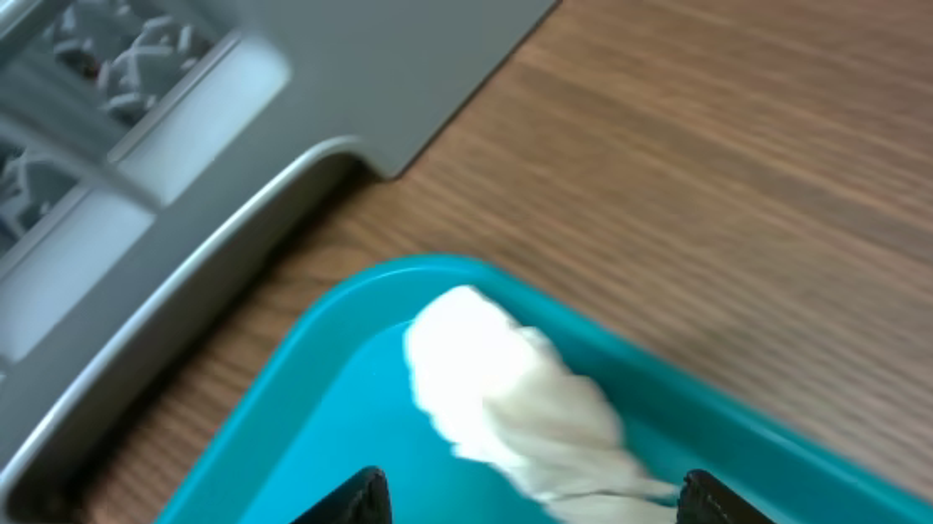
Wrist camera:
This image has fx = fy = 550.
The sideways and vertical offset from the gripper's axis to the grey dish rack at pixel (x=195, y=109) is 8.7 cm left and 5.8 cm up.
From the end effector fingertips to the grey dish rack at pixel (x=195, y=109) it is 12.8 cm.
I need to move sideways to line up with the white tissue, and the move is 0.2 cm left.
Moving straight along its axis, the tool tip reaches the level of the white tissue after 3.7 cm.
